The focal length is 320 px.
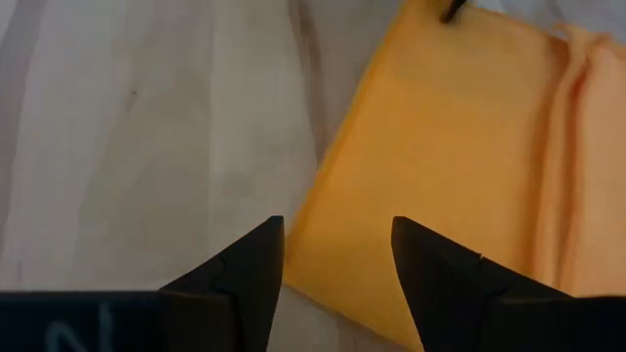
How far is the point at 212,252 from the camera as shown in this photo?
0.374ft

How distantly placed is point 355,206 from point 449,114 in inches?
2.88

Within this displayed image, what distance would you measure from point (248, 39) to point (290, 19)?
1.09 inches

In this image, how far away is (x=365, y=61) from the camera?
0.17m

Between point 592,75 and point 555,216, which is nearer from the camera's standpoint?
point 555,216

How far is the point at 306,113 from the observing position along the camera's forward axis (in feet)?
0.48

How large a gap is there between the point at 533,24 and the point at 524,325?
8.90 inches

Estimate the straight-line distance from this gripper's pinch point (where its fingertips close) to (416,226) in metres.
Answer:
0.03

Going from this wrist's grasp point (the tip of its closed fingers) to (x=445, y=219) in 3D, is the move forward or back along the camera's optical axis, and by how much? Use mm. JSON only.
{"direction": "forward", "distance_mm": 26}

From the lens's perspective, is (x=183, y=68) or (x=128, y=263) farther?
(x=183, y=68)

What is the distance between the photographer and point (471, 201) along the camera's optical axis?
141 mm

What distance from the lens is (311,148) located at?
14.0cm

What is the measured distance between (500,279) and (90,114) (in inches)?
6.05

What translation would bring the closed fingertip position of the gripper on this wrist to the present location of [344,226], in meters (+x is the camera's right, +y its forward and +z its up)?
(0.002, 0.017, 0.000)

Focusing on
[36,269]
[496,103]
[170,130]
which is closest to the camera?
[36,269]

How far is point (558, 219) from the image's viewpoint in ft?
0.47

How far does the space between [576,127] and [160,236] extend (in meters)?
0.20

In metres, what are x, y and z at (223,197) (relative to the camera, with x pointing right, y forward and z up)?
(-0.036, 0.124, -0.007)

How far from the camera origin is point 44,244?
107 millimetres

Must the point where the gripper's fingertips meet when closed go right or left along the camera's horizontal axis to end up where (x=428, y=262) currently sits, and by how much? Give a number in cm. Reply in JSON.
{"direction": "right", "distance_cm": 1.9}

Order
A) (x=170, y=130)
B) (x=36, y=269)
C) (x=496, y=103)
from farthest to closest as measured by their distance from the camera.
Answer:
(x=496, y=103)
(x=170, y=130)
(x=36, y=269)

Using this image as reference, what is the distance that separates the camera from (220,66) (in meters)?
0.15

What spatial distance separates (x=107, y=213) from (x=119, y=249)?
0.59 inches

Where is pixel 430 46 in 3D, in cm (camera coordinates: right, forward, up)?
(6.6, 17.9, 7.5)

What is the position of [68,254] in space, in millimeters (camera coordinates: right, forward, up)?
(-84, 106, -26)

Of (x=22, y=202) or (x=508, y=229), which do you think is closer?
(x=22, y=202)

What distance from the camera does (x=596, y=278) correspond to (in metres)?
0.13
